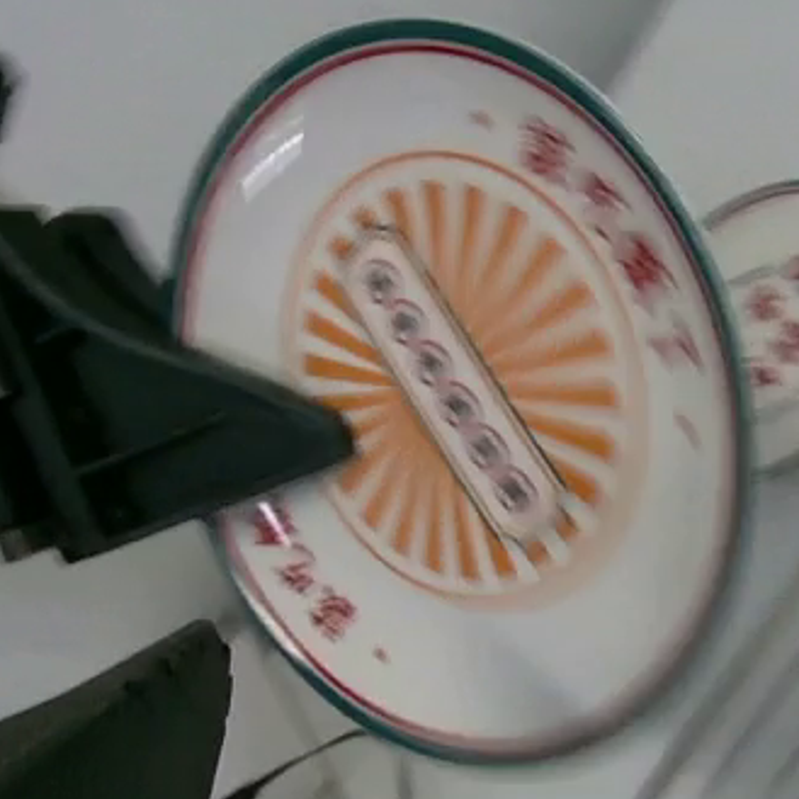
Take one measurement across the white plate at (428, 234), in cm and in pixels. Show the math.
Physical size ≈ 17.0 cm
Edges: (400, 21), (533, 758)
Apparent size = √((533 - 400)² + (758 - 21)²) = 749 px
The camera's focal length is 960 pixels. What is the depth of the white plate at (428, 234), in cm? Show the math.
Depth = focal length · physical size / apparent size = 960 · 17.0 / 749 = 21.8 cm
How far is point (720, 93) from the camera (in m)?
0.613
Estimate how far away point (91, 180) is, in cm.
64.4
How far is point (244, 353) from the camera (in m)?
0.260
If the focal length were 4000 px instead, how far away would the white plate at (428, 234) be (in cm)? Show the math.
Depth = focal length · physical size / apparent size = 4000 · 17.0 / 749 = 90.8 cm
